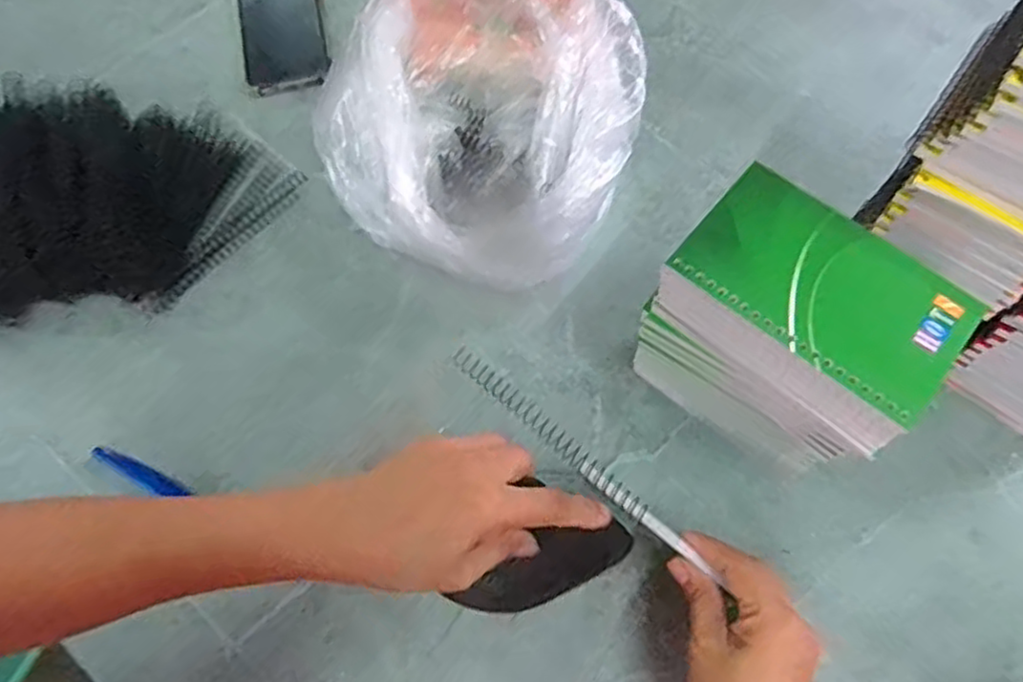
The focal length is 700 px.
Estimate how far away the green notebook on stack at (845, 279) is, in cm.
33.7
